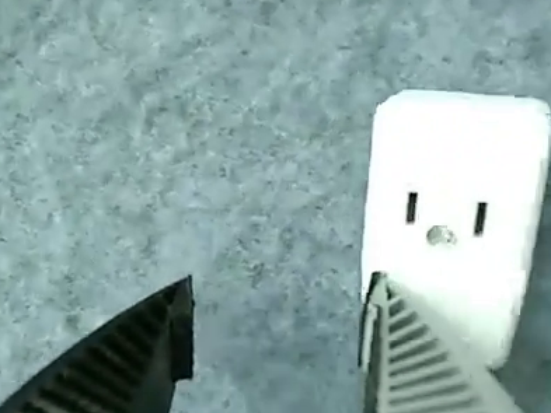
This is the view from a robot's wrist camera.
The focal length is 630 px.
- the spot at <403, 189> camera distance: 11.6 cm
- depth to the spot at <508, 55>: 13.0 cm
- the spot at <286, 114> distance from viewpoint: 13.6 cm
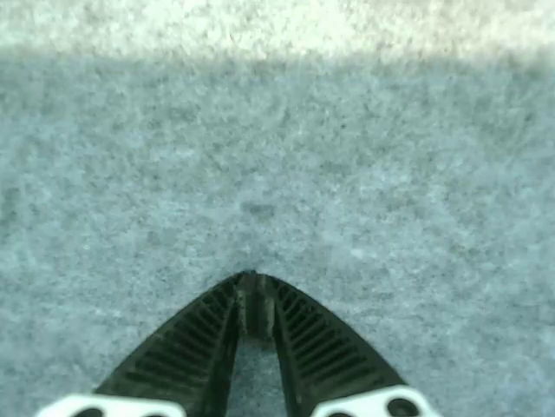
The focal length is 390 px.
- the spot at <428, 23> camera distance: 11.1 cm
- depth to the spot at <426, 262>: 11.6 cm
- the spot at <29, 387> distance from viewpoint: 12.2 cm
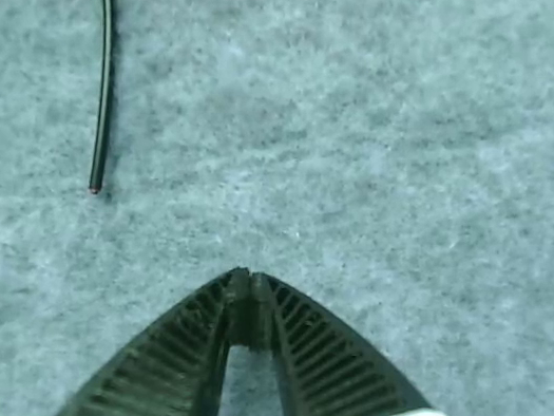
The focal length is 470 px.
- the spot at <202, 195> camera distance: 13.3 cm
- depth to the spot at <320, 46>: 13.4 cm
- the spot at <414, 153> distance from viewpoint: 12.8 cm
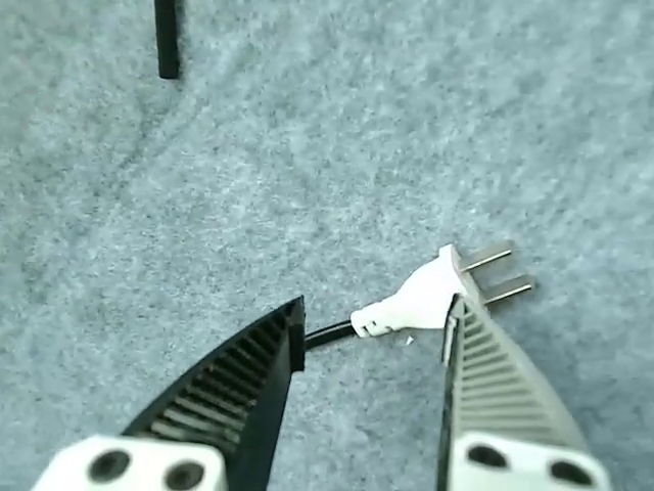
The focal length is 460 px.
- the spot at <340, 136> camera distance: 12.8 cm
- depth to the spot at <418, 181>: 12.8 cm
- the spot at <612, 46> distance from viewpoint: 10.8 cm
